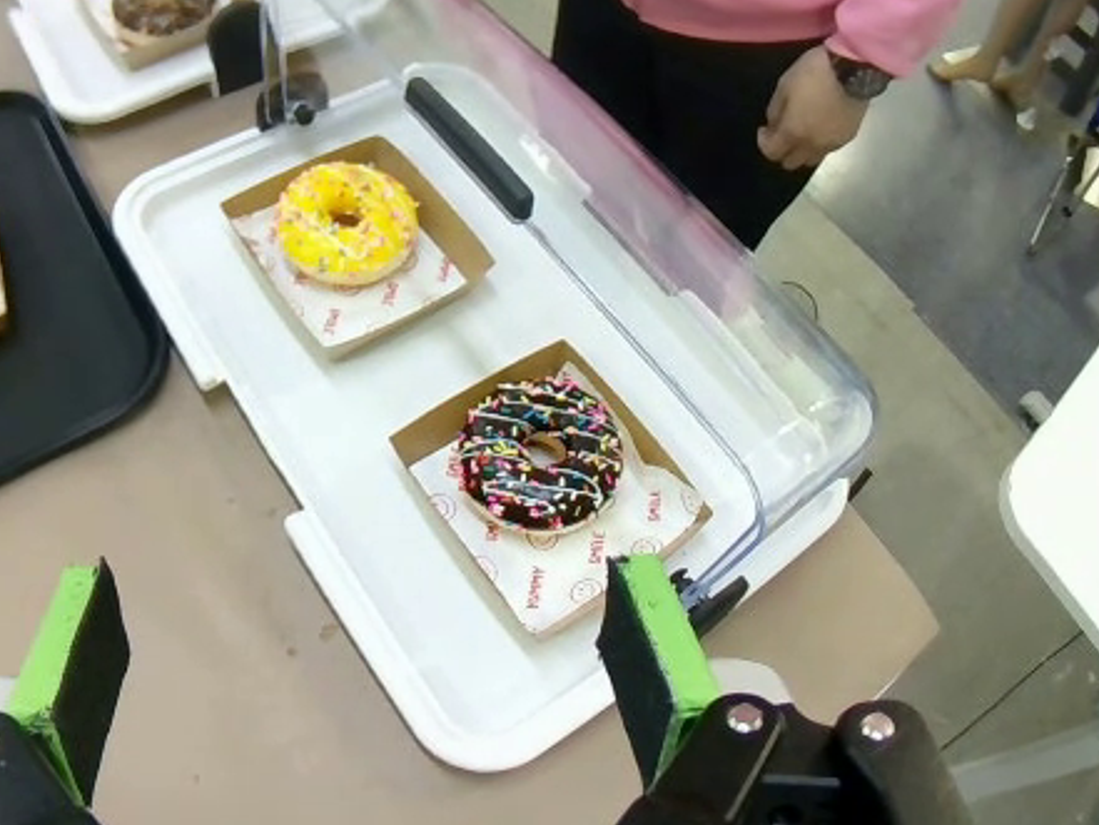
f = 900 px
Using the yellow donut at (345, 215) as the anchor, say whether the brown donut at (165, 1) is right or left of it in the image.
=> Left
Does the yellow donut at (345, 215) stay within the width that fits between gripper fingers opened to 2 inches? Reply YES or NO.
=> NO
Which vertical direction in the frame gets the yellow donut at (345, 215) over to the brown donut at (165, 1)?
=> Up
